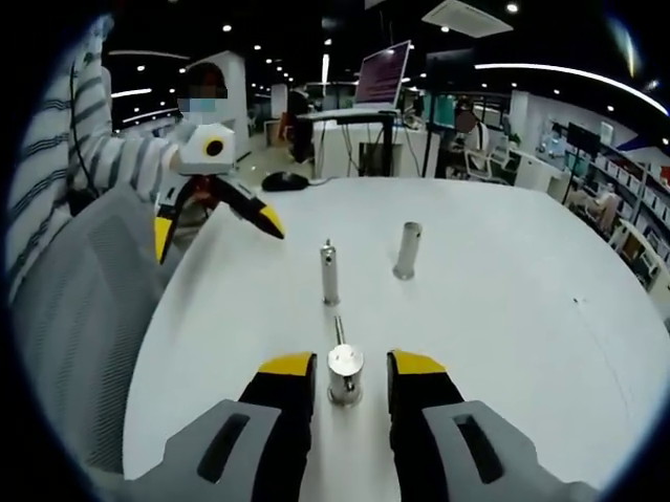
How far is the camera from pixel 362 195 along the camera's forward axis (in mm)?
450

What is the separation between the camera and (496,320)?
18.7cm

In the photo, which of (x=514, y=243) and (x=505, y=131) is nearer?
(x=514, y=243)

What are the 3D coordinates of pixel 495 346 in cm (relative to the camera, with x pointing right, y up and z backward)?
(15.7, -9.4, -16.2)

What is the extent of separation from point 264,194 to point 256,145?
4.831 metres

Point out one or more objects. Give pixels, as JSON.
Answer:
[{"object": "cotter pin", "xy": [339, 331]}]

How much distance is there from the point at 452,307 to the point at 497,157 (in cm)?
370.1

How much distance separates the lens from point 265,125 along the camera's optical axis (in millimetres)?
4478

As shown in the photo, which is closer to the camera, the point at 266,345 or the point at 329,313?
the point at 266,345

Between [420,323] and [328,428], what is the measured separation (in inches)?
5.11

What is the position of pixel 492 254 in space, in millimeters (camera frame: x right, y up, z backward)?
(243, -4, -283)

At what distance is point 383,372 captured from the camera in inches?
6.26

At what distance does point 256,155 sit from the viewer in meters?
3.988

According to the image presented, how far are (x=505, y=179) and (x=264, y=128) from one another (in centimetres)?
509.4

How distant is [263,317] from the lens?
20.9cm

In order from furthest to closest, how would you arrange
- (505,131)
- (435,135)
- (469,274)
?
(505,131), (435,135), (469,274)

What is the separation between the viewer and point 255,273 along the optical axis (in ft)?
0.861

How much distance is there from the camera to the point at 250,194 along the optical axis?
280mm
